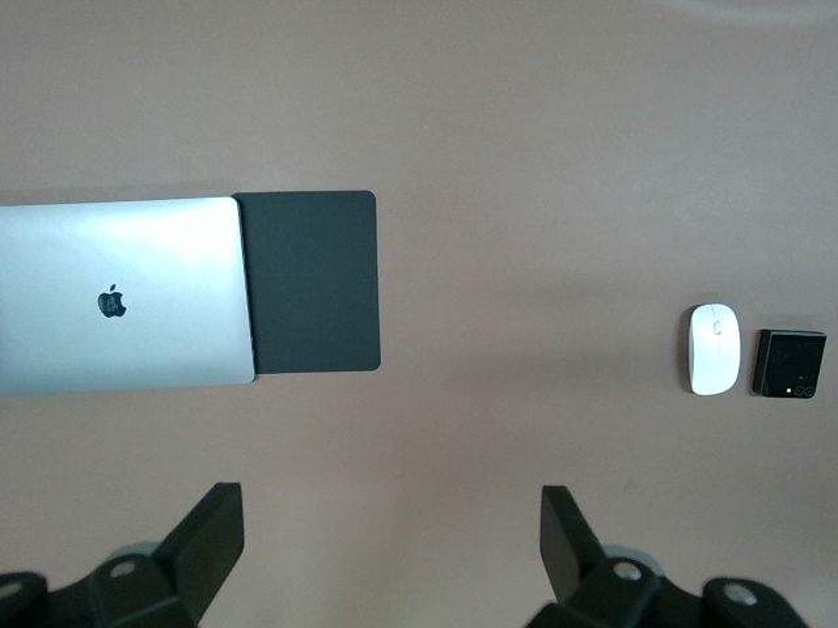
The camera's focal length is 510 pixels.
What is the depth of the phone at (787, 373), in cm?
63.8
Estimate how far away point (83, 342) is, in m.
0.57
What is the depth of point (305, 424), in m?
0.61
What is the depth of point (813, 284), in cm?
61.7
